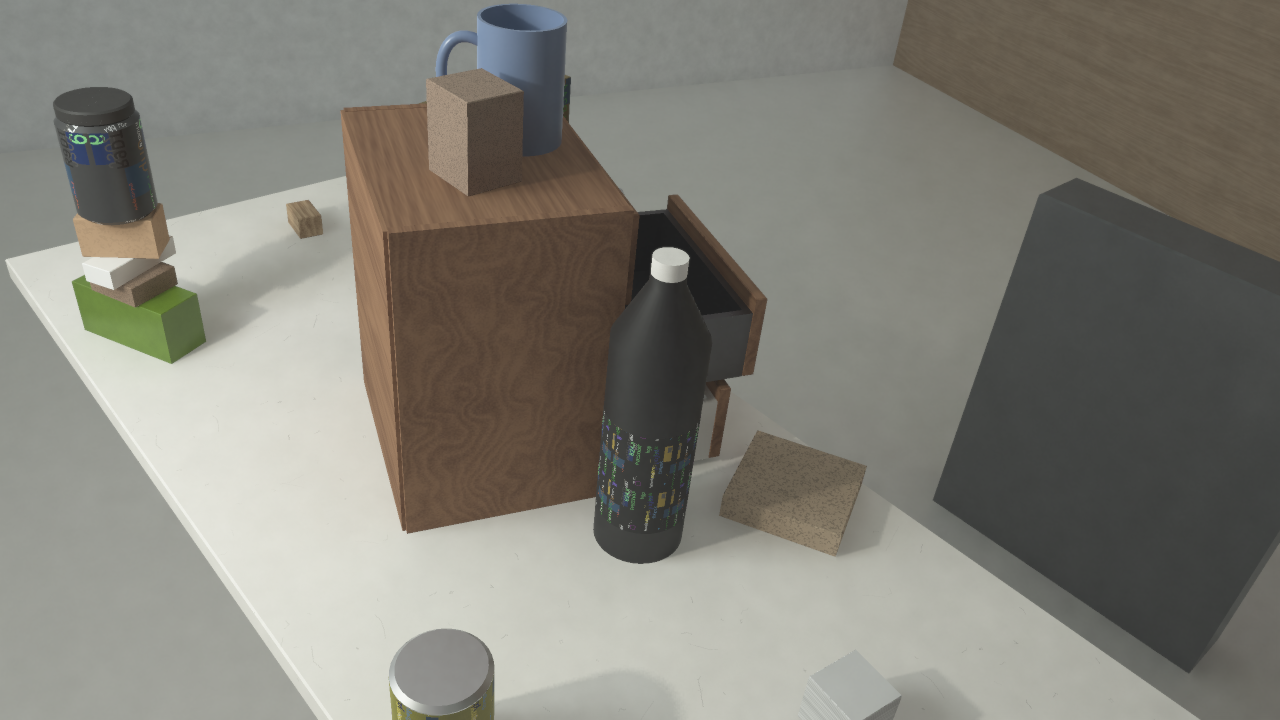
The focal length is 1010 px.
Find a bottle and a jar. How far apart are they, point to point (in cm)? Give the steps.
Bottle: pixel (651, 415), depth: about 85.9 cm
Jar: pixel (105, 155), depth: about 102.2 cm
Offset across the image: about 60.6 cm
Depth offset = 102.2 - 85.9 = 16.3 cm
Distance = sqrt(offset across the image^2 + depth offset^2) = sqrt(60.6^2 + 16.3^2) = 62.8 cm
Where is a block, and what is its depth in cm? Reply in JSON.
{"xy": [304, 219], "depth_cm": 138.8}
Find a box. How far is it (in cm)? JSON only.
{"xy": [124, 237], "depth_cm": 109.2}
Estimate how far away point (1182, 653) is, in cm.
206.8
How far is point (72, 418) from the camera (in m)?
2.410
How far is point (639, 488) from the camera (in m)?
0.907
